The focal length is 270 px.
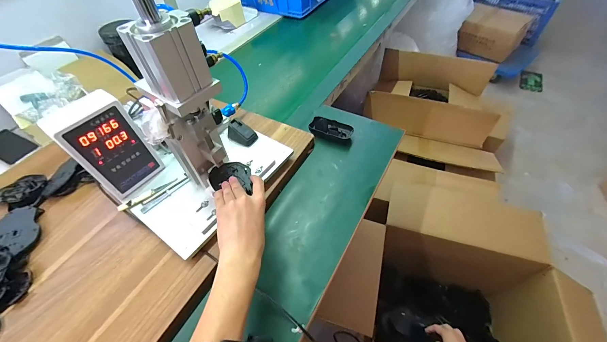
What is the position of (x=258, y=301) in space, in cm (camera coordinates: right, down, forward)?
(-7.4, 21.6, 43.9)

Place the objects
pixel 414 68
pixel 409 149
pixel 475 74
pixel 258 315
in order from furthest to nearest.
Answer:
pixel 414 68 → pixel 475 74 → pixel 409 149 → pixel 258 315

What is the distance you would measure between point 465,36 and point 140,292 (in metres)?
2.312

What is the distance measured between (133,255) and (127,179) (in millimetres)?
149

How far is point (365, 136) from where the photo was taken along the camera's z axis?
676mm

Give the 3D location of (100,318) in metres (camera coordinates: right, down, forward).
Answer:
(-0.324, 0.235, 0.424)

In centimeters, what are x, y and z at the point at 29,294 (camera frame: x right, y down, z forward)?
(-46.3, 20.8, 44.9)

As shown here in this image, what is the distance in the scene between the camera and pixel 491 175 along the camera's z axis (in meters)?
1.010

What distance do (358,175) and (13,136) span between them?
962mm

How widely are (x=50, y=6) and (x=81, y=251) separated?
71.7cm

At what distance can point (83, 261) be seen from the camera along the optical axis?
0.483 meters

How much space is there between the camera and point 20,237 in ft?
1.618

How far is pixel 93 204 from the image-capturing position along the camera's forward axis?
55.6 cm

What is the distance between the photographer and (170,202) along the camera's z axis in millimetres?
517

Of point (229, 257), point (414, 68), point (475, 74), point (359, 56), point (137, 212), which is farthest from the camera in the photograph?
point (414, 68)

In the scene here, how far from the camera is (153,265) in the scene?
0.470m

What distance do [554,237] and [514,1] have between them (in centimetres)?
153.2

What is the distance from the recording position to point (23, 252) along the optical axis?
0.480 m

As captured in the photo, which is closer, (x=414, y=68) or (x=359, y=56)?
(x=359, y=56)

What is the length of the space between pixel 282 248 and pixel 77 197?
18.10 inches

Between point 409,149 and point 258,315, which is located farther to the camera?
point 409,149

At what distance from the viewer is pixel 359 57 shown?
2.939ft

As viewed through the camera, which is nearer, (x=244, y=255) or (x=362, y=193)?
(x=244, y=255)
